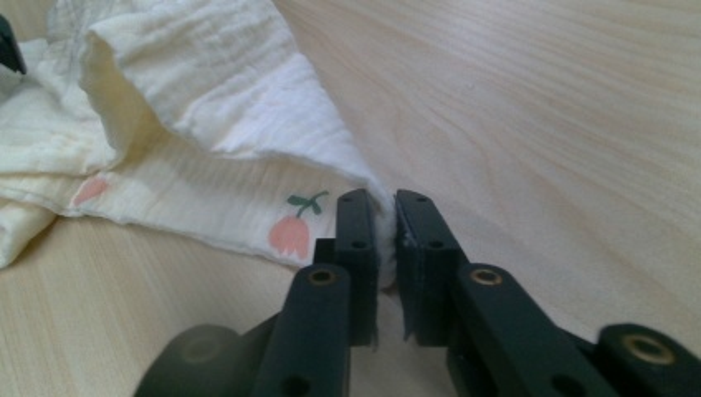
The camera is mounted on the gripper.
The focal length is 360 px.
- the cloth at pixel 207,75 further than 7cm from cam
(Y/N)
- Y
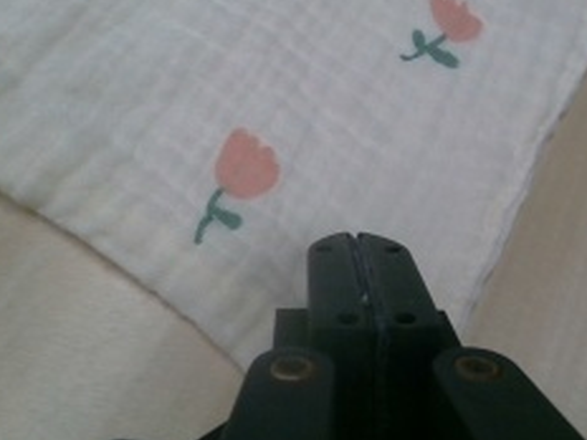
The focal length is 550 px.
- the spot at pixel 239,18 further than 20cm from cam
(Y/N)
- N
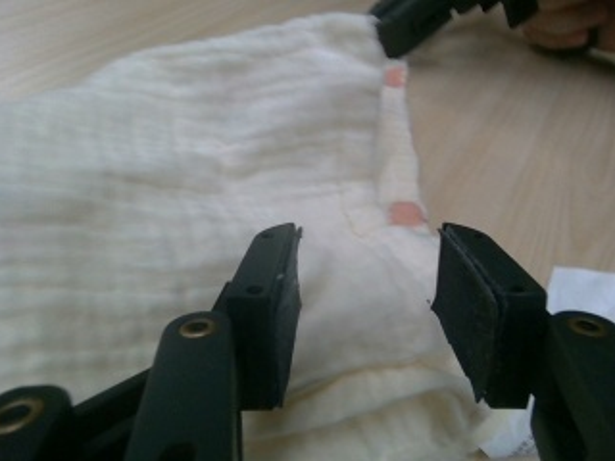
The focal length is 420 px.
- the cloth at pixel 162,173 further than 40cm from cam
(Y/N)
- N
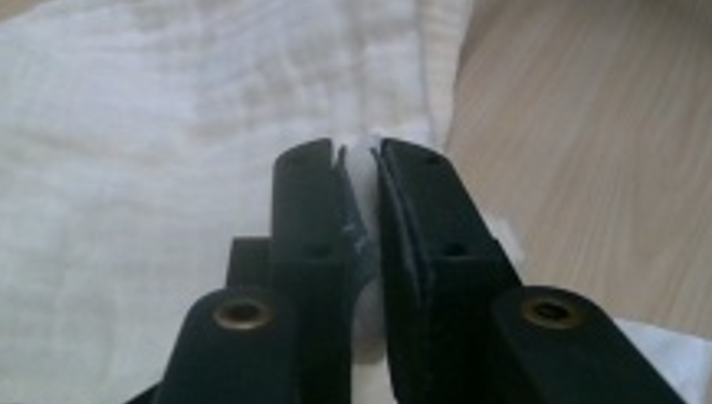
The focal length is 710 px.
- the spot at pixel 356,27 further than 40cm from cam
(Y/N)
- N
